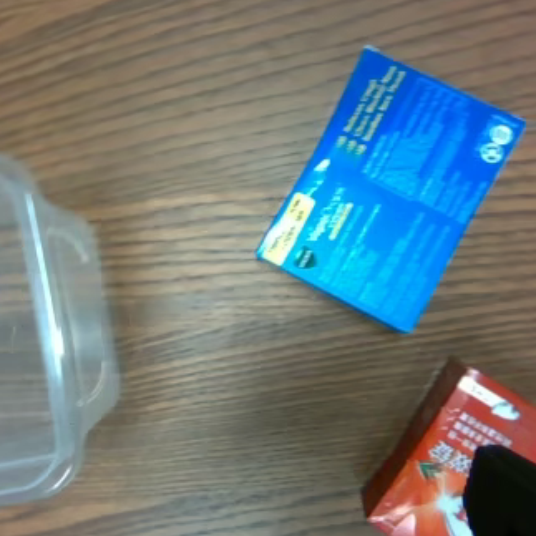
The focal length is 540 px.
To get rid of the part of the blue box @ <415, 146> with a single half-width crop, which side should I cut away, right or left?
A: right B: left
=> A
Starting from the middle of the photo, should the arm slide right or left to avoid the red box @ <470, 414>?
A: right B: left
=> B
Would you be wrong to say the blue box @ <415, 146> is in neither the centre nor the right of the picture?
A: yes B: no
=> A
